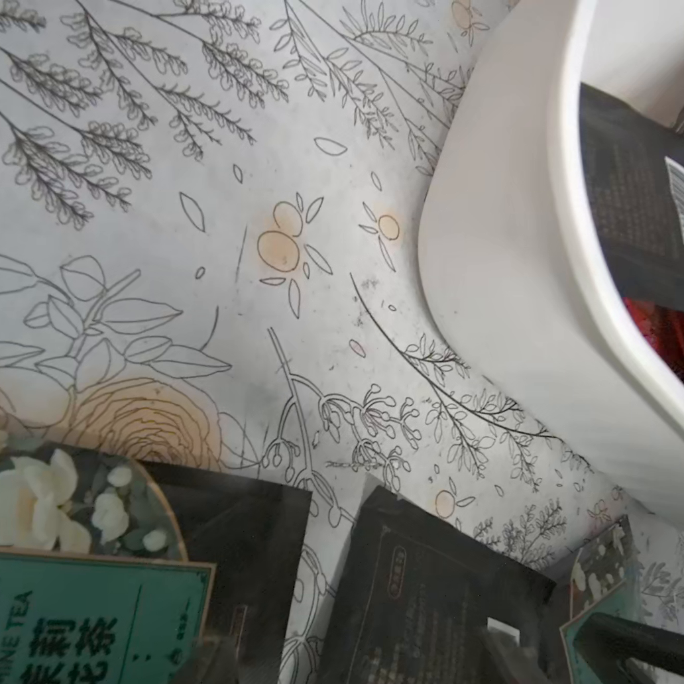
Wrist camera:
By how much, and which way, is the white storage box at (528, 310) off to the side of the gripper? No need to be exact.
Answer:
right 5 cm
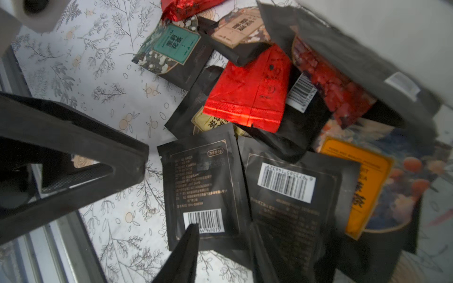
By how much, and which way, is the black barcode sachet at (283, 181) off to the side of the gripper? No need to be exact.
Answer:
right 4 cm
